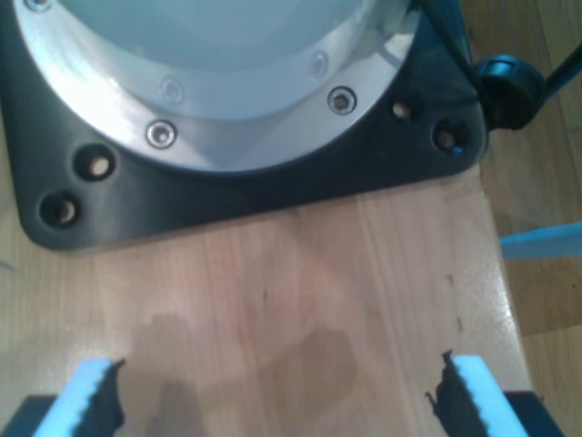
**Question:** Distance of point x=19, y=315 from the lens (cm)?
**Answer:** 16.8 cm

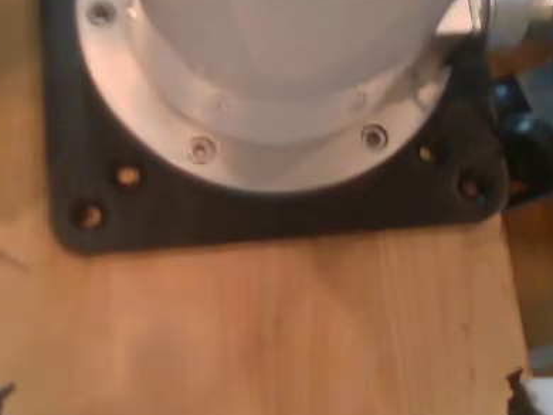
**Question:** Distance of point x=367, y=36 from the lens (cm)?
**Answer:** 16.1 cm

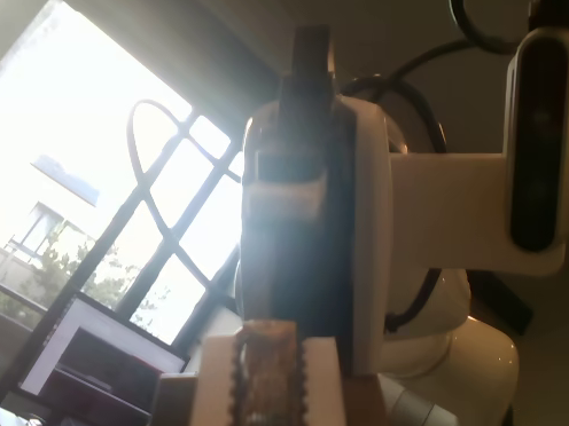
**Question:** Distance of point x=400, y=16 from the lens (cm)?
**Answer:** 199.4 cm

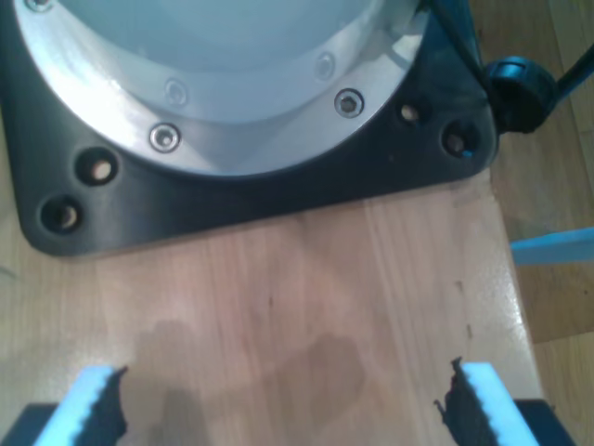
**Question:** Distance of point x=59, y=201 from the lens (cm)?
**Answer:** 16.8 cm

